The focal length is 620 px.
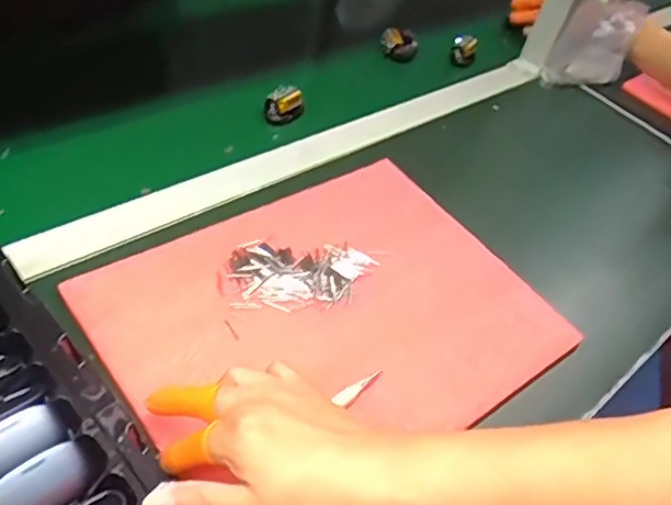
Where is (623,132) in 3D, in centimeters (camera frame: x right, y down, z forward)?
(40.6, -16.9, 88.2)

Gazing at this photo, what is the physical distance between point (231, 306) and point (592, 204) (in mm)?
739

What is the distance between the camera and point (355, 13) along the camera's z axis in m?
1.334

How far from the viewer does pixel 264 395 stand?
35.8 cm

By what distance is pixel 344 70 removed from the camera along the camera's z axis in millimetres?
1119

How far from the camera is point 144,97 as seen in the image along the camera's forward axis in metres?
0.967

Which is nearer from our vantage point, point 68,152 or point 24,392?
point 24,392

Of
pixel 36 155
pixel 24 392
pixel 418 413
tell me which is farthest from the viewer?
pixel 36 155

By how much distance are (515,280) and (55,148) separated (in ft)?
2.541

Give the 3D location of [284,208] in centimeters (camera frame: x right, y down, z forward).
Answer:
(-4.7, -4.1, 57.4)

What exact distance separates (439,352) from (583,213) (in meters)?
0.650

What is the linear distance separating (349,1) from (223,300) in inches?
39.90

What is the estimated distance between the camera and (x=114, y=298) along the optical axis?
1.561 feet

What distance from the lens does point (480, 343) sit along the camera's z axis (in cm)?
51.7

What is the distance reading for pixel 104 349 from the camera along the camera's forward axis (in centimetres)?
44.6

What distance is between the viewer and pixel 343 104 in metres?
1.148

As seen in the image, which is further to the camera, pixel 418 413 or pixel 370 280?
pixel 370 280

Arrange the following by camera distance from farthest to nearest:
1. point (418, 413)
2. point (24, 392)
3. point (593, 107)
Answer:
point (593, 107) → point (418, 413) → point (24, 392)

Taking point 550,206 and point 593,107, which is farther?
point 550,206

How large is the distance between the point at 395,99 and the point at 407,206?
500 mm

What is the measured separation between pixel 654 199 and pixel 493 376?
580mm

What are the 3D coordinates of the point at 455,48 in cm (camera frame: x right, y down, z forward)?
(16.7, -28.4, 87.1)

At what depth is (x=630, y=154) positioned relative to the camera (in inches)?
35.48
